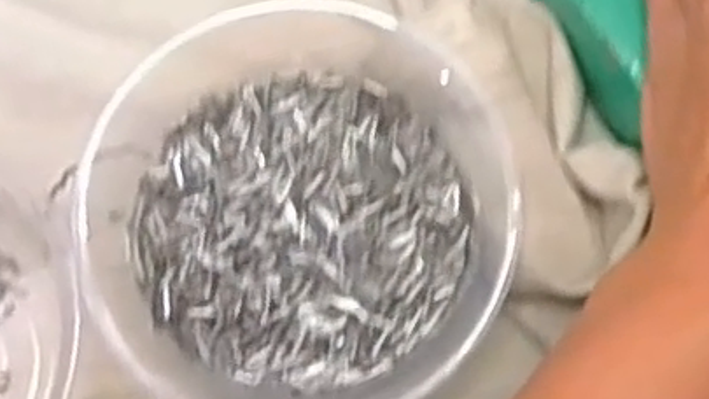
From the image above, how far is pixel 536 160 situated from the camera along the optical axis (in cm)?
29.0

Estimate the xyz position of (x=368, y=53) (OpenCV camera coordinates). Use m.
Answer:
(0.004, -0.046, 0.326)

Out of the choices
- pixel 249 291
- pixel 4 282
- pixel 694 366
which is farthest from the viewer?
pixel 4 282

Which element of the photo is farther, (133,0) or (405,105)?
(133,0)

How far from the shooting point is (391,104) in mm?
317

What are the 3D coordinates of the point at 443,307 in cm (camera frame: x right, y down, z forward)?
(2.5, 3.1, 29.4)

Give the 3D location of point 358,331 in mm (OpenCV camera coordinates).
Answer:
(1, 37, 292)

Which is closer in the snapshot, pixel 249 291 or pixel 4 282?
pixel 249 291

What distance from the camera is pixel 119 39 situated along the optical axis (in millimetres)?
352

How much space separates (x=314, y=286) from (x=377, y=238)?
23mm

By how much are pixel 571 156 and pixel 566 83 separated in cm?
2.7

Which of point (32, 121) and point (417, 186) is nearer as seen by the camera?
point (417, 186)

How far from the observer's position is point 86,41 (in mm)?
353

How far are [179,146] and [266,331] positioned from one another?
63mm

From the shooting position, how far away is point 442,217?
0.989 feet

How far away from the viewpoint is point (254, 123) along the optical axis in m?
0.312

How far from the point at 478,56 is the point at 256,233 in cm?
8.2

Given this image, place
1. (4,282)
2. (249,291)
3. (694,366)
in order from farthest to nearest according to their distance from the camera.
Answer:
(4,282) > (249,291) > (694,366)

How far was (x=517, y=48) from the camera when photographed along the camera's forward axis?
12.47 inches

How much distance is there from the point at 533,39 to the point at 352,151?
0.217 ft

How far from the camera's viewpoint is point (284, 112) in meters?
0.311

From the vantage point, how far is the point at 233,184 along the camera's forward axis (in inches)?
12.06
